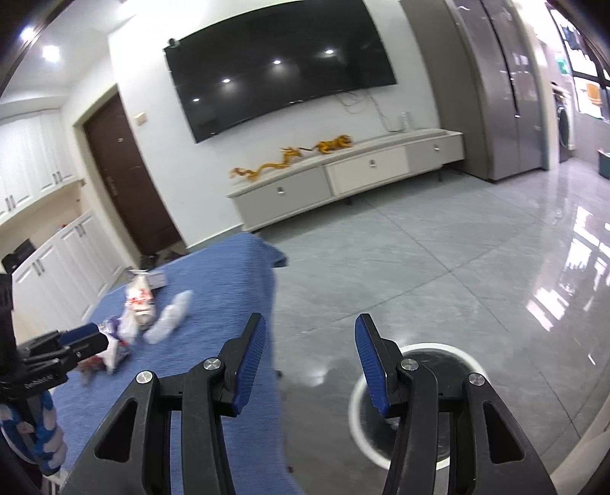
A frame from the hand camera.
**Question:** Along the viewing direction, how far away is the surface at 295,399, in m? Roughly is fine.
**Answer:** 0.62

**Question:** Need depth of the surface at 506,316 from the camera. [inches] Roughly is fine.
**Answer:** 23

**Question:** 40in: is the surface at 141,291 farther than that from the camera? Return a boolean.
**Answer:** false

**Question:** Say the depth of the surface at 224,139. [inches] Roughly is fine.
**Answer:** 57

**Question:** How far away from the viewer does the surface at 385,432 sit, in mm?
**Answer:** 377

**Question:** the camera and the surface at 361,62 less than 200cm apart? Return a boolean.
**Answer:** true

